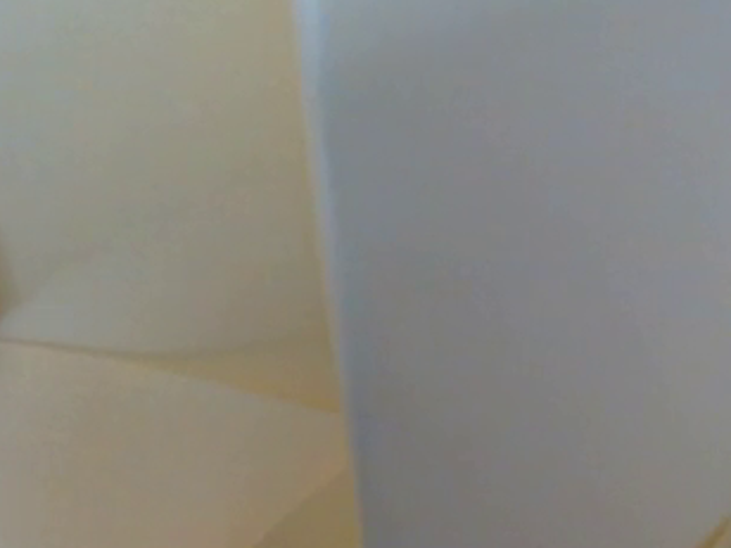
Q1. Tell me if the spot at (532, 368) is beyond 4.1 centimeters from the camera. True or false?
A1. True

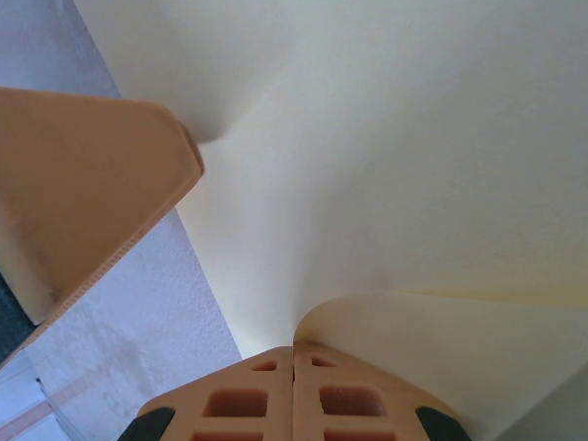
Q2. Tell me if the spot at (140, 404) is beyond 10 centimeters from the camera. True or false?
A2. True

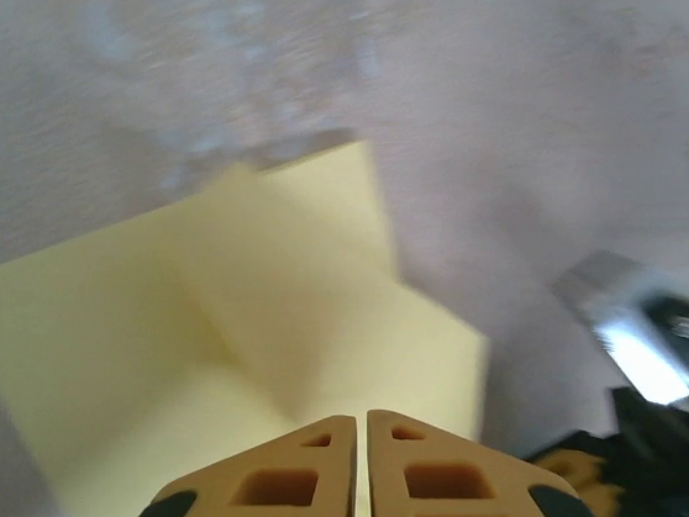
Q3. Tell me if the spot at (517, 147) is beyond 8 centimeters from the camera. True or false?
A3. True

